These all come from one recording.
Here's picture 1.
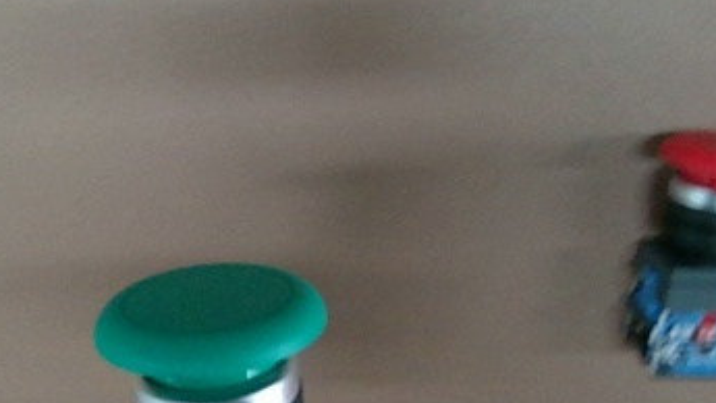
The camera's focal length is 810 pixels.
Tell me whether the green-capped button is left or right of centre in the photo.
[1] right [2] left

2

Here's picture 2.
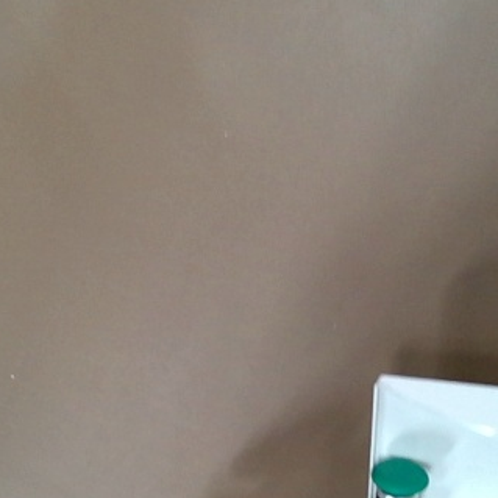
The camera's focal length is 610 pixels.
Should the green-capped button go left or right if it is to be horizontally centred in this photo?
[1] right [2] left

2

